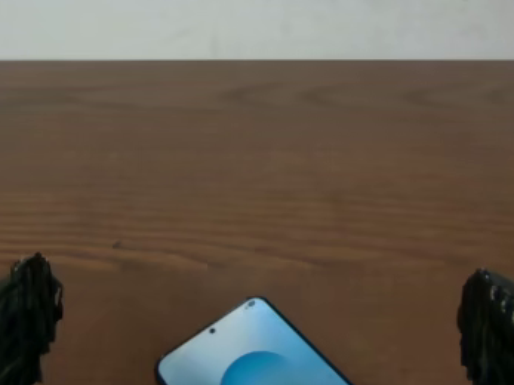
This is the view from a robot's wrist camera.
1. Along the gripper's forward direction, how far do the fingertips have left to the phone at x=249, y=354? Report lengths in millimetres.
108 mm.
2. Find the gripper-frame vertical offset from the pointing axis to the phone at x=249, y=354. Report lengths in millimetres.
Down: 153 mm.
